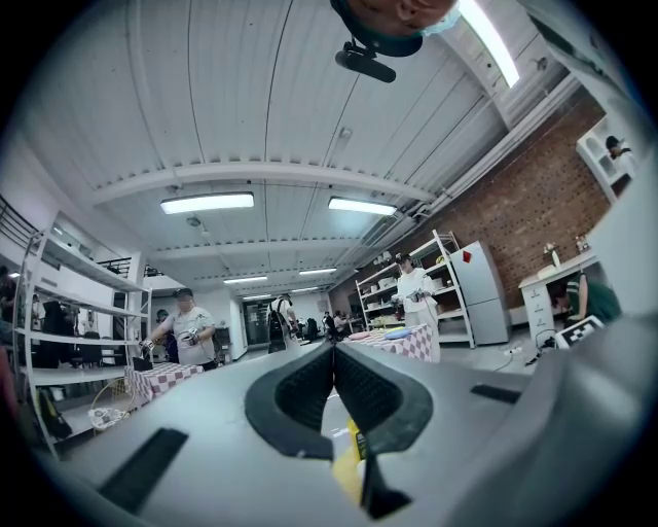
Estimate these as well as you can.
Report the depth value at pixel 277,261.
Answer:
Roughly 4.48 m.
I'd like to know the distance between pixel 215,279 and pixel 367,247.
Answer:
Roughly 4.94 m.
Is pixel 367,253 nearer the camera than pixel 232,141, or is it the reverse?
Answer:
Pixel 232,141.
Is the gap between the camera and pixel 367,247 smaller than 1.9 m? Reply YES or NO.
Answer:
NO.
